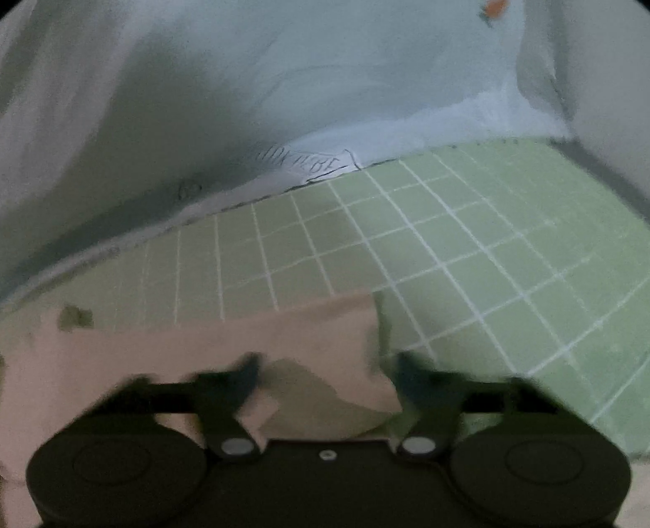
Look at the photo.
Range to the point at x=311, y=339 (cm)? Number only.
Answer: 16.1
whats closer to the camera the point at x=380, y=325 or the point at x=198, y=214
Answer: point at x=380, y=325
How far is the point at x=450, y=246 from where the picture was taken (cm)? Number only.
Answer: 20.4
